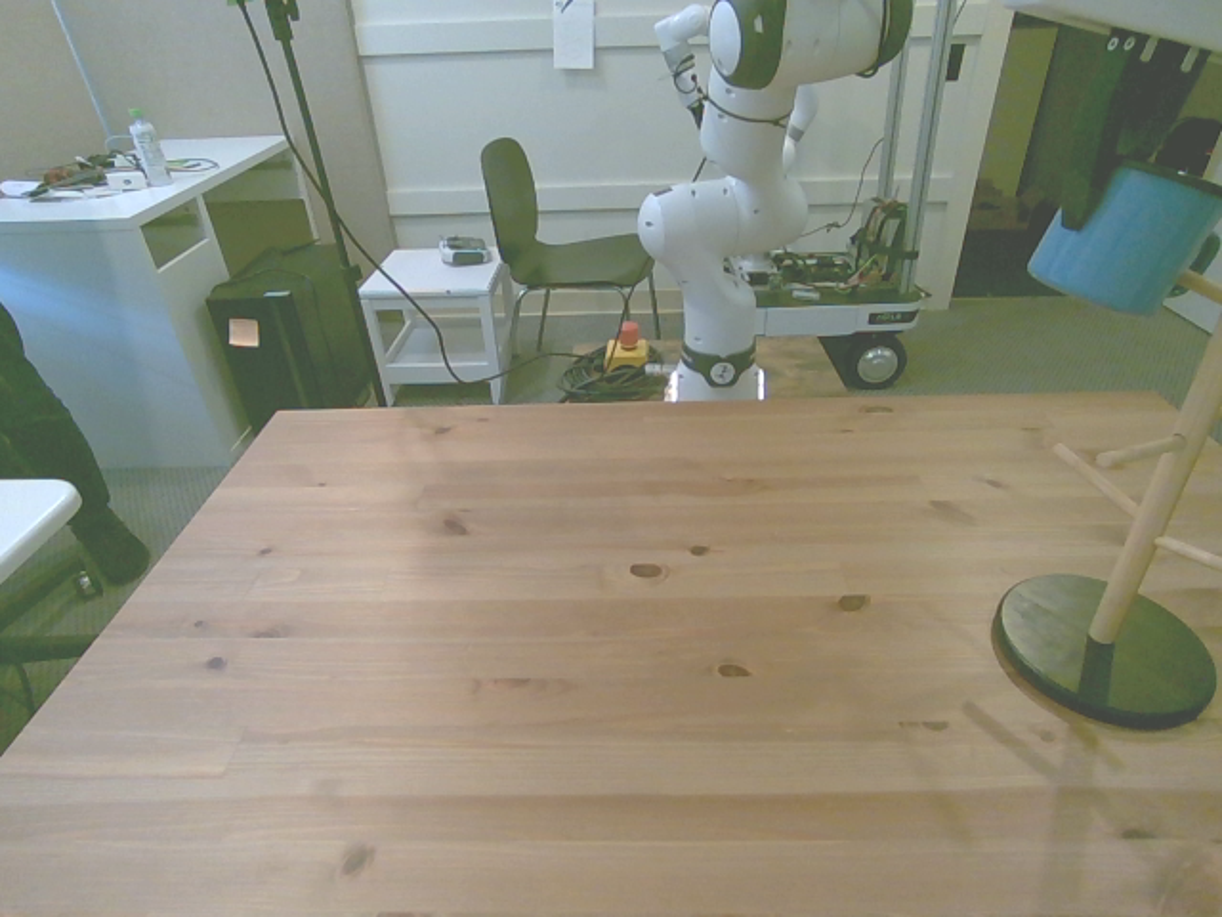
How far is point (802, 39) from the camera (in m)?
0.742
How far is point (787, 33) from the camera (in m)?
0.735
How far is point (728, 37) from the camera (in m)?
0.748
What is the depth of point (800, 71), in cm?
77.3
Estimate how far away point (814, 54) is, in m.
0.757
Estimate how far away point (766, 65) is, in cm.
75.4
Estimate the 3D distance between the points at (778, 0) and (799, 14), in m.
0.028
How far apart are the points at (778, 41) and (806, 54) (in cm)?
3.8
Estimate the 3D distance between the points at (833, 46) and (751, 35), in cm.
9.1
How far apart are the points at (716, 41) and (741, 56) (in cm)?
3.7
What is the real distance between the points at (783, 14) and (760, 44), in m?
0.033
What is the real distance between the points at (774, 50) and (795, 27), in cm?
2.8
